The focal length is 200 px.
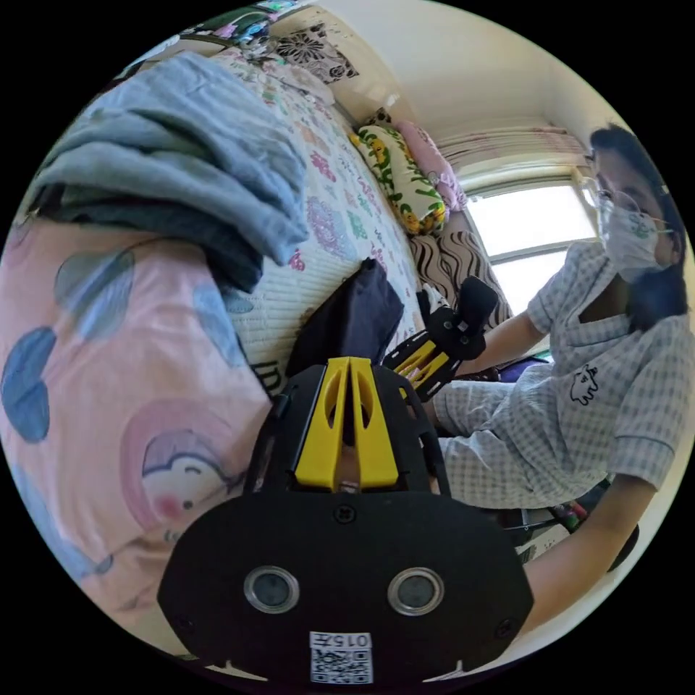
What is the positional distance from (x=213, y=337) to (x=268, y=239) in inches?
2.44

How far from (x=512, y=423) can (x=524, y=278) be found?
1493 mm

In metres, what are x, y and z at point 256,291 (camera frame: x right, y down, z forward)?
(-0.099, -0.068, 0.196)

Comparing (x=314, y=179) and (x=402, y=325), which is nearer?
(x=314, y=179)

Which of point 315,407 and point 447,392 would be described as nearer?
point 315,407

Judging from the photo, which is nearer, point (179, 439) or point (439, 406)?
point (179, 439)

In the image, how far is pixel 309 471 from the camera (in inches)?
2.46

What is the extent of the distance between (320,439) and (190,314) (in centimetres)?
8.1

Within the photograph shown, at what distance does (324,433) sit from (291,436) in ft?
0.043

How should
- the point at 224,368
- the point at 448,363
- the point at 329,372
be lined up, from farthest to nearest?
1. the point at 448,363
2. the point at 329,372
3. the point at 224,368

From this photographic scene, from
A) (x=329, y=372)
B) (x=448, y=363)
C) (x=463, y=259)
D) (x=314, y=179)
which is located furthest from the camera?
(x=463, y=259)

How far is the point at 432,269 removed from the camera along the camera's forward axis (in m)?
1.057

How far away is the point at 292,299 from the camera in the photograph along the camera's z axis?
23.7cm

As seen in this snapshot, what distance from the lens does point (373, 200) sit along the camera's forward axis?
637 millimetres

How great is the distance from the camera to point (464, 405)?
0.424m

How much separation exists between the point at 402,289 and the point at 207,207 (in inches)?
25.54

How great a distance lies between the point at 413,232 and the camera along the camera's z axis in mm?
1087

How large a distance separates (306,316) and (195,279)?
0.172 meters

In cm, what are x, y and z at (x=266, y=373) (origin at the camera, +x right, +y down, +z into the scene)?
(-8.2, 1.8, 18.7)

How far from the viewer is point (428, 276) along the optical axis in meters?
1.065

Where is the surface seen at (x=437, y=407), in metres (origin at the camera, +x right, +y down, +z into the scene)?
(0.219, 0.131, 0.470)

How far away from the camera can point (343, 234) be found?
38.0 centimetres

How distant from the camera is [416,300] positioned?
83.1cm
